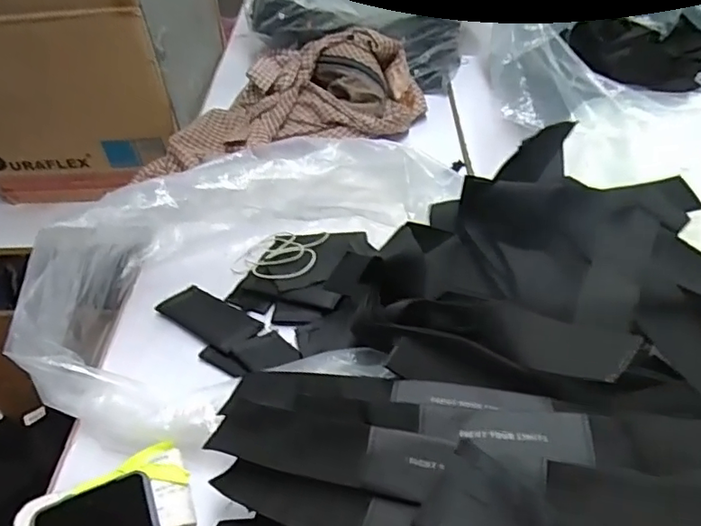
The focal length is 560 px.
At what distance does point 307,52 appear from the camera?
2.780 feet

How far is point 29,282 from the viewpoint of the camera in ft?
1.459

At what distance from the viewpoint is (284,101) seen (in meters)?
0.781

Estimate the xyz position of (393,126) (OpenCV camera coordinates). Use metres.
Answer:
(0.059, -0.187, 0.773)

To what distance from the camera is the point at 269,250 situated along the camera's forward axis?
617 millimetres

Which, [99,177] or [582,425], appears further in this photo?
[99,177]

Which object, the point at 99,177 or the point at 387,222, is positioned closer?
the point at 387,222

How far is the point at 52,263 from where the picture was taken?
47.0 centimetres

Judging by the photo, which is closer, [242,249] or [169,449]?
[169,449]

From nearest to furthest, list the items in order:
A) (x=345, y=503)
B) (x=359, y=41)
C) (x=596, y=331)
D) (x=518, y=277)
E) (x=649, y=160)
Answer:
(x=345, y=503) < (x=596, y=331) < (x=518, y=277) < (x=649, y=160) < (x=359, y=41)

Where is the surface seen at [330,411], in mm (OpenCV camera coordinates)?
(-13, 95, 361)

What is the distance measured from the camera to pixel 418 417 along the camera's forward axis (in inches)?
13.96

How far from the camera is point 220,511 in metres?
0.415

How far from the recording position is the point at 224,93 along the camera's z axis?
3.134 feet

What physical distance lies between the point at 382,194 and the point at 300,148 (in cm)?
11.4

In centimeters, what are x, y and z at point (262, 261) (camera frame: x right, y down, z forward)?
(-9.4, -0.1, 60.5)

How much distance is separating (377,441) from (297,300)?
235mm

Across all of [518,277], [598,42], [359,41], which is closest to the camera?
[518,277]

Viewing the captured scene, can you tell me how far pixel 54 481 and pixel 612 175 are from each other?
1.729ft

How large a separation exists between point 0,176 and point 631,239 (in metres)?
0.840

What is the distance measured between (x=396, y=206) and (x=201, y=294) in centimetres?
21.8

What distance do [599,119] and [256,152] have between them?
34.3 centimetres

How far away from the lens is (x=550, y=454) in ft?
1.096
